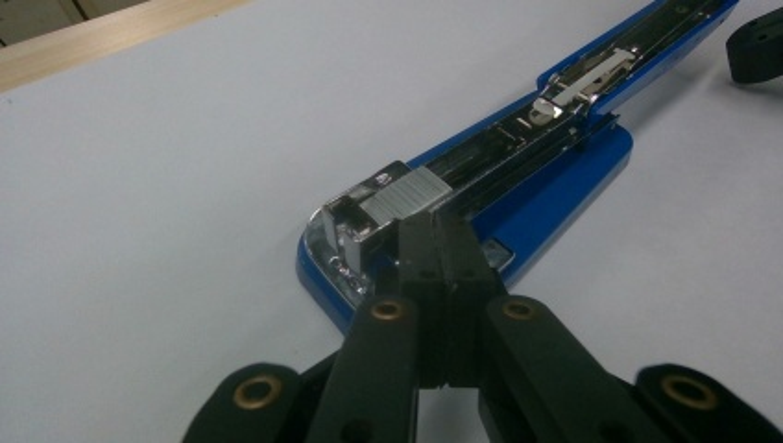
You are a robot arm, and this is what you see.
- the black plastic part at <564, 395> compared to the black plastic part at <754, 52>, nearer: The black plastic part at <564, 395>
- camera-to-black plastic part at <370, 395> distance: 6.1 centimeters
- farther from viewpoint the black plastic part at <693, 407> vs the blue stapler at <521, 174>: The blue stapler
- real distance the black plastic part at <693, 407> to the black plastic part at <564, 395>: 2.2 centimeters
